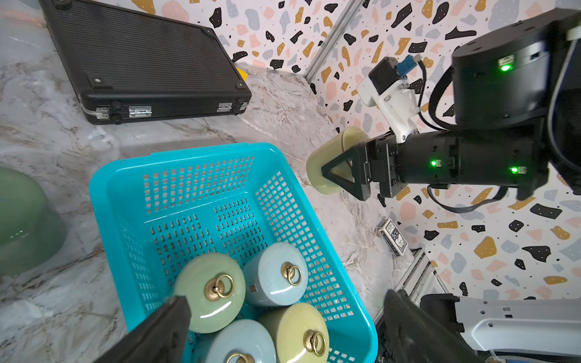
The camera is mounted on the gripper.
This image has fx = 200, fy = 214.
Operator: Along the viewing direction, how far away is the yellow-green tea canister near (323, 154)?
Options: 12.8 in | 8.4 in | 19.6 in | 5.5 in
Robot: 12.8 in
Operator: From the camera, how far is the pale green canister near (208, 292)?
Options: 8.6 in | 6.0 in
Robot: 8.6 in
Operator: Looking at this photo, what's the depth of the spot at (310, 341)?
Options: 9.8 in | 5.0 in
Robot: 9.8 in
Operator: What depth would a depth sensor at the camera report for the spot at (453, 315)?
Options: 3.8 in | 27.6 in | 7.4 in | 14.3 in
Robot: 14.3 in
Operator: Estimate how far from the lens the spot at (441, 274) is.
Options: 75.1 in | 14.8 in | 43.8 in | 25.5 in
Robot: 25.5 in
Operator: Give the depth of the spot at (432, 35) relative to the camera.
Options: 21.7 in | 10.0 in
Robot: 21.7 in
